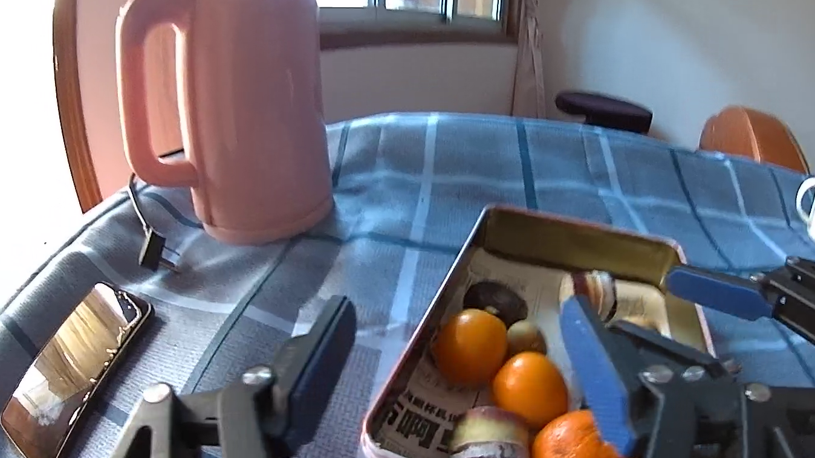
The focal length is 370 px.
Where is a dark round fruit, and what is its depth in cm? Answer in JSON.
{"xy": [495, 299], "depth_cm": 20.5}
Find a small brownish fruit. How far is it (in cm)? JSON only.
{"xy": [526, 336], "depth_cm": 19.0}
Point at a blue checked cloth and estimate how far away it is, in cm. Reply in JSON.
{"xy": [528, 167], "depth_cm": 38.6}
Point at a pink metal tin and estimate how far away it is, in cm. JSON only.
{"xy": [401, 375], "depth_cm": 14.6}
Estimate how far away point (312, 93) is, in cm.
29.3
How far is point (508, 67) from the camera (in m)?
2.216
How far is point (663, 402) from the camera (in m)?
0.063
